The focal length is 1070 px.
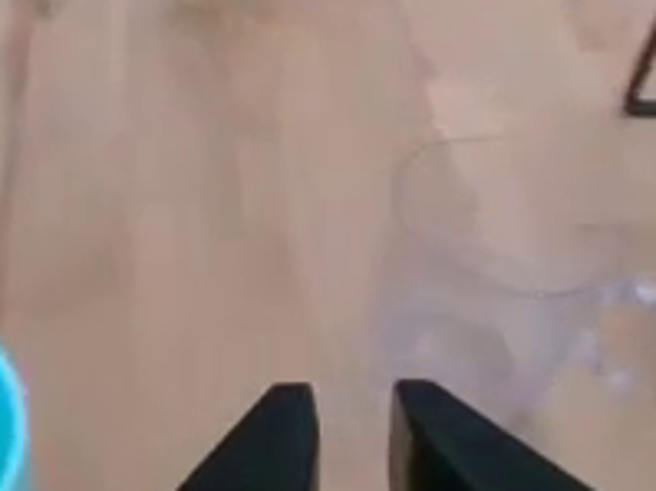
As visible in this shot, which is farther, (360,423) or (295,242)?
(295,242)

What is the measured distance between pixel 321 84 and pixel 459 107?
0.066m

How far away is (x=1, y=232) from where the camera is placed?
40.5cm

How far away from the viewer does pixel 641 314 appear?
0.424 m

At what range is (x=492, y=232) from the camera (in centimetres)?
44.5

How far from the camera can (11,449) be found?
24.0cm

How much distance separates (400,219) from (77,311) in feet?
0.460

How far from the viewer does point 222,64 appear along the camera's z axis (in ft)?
1.660

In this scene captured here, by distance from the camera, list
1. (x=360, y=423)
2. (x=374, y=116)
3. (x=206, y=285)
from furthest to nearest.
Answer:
(x=374, y=116) → (x=206, y=285) → (x=360, y=423)

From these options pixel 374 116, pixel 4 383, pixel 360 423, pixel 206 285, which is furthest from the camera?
pixel 374 116

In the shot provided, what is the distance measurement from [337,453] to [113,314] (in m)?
0.096

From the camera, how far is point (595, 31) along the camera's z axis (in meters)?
0.574

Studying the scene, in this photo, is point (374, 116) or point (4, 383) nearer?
point (4, 383)

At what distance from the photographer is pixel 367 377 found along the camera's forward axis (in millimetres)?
381

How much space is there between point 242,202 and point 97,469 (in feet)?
0.462

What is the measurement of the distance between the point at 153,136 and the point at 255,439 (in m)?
0.383

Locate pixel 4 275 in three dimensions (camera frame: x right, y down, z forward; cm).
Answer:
(-12.1, 1.1, 38.9)

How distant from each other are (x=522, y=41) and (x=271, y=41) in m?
0.132

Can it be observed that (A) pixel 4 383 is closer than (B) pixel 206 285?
Yes

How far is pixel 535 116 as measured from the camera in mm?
512

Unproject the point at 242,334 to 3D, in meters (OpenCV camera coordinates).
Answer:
(-0.032, 0.032, 0.386)

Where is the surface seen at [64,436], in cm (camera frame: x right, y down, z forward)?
(-8.6, 6.2, 34.2)

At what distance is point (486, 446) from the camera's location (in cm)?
8.9
